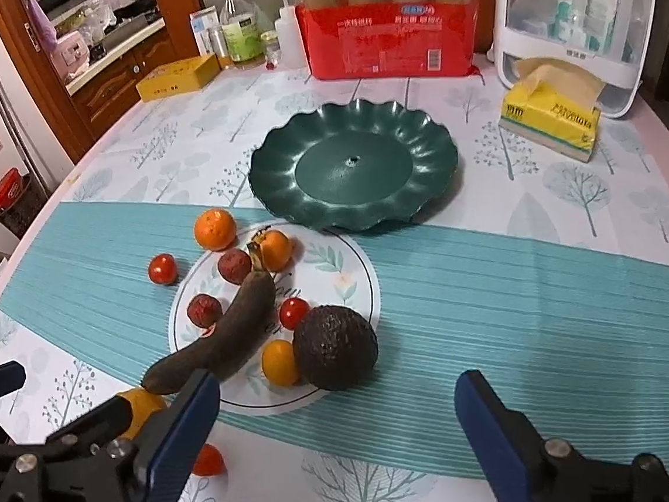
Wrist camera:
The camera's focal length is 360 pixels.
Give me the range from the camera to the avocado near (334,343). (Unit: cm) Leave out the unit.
23.3
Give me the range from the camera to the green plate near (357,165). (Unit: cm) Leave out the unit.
40.0
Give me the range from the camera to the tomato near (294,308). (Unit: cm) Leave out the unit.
28.6
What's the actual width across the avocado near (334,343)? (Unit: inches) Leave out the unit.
2.3
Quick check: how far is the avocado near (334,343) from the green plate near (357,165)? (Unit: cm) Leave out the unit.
24.1
